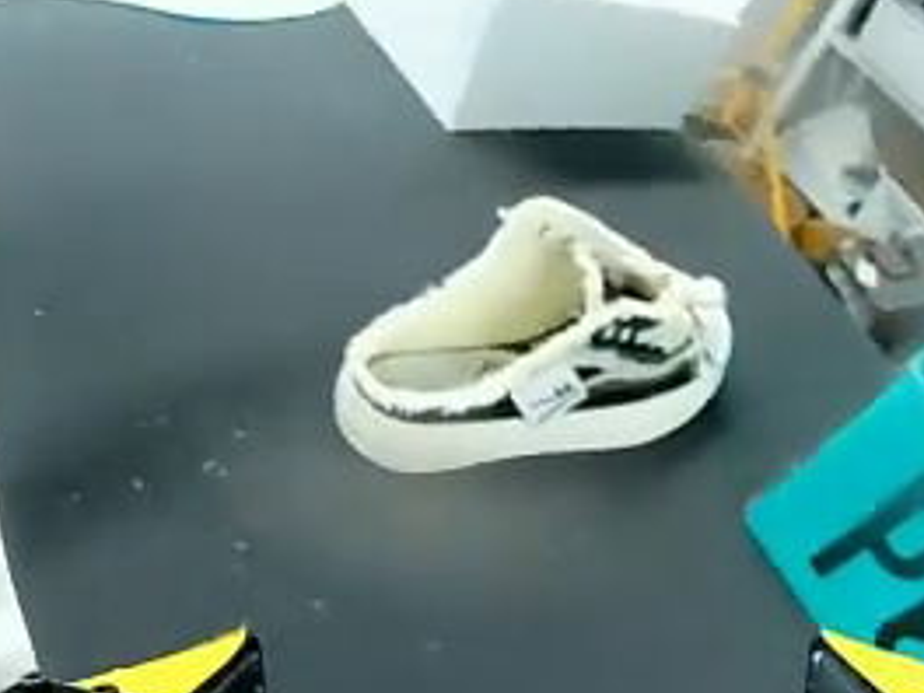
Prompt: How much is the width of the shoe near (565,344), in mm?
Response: Best guess: 133 mm.

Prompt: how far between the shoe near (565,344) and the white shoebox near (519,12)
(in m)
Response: It's about 0.314 m.

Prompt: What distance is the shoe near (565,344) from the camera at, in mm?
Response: Around 353 mm.

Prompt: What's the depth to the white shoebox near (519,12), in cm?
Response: I'd say 51.4 cm.

